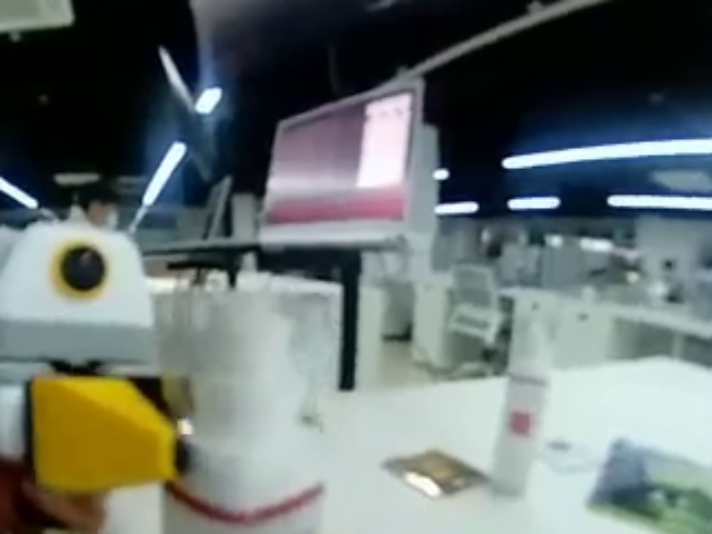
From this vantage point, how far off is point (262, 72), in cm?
81.6 centimeters
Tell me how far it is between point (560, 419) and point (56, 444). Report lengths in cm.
48.9 centimeters
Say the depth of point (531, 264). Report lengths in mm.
5025 millimeters
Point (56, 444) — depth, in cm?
8.7 centimeters
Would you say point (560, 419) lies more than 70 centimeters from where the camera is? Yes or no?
no
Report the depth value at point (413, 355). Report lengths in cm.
405.1 centimeters
